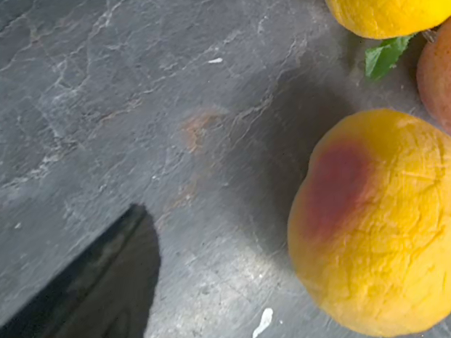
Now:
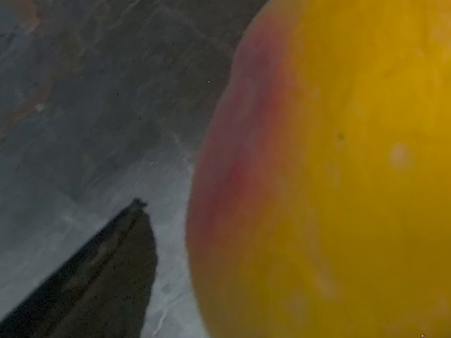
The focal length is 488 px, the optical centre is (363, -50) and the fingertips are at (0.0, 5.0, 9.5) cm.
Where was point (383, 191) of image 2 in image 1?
[412, 199]
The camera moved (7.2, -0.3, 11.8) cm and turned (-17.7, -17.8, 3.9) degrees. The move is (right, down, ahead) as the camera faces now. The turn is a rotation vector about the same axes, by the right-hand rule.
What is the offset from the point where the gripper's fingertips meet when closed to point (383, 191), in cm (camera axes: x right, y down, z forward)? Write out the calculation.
Same point in image 1: (412, 199)
Lens distortion: small
Corrected for the turn = (412, 199) rotated by (17.7, 17.8, -3.9) degrees = (575, 33)
Disparity in x = 575 - 383 = 192 px
Pixels from centre = 575 - 363 = 212 px
Depth = (focal length * move right - pixels from centre * move ahead) / disparity = (488 * 7.2 - 212 * 11.8) / 192 = (3513.6 - 2501.6) / 192 = 1012 / 192 = 5.3 cm
Right of the camera ~ 0.2 cm
Down from the camera ~ 2.4 cm
From the fingertips = (right, down, depth) - fingertips = (0.2, 2.4, 5.3) - (0.0, 5.0, 9.5) = (0.2, -2.6, -4.2) cm
Would closing now pinch that exact spot? no
